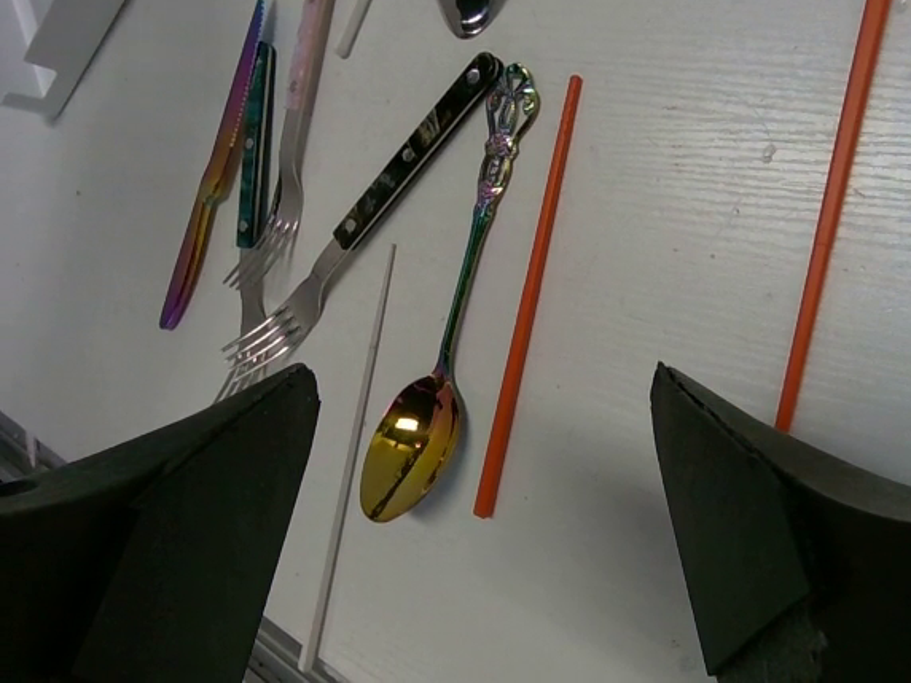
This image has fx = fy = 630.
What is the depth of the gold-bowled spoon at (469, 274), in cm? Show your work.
Actual size ≈ 19.3 cm
Edges: (387, 520), (533, 88)
Apparent size = √((533 − 387)² + (520 − 88)²) = 456 px
Depth = focal length × actual size / apparent size = 630 × 19.3 / 456 = 26.7 cm
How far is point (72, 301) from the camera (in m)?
0.478
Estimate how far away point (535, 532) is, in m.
0.260
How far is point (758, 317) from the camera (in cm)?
21.3
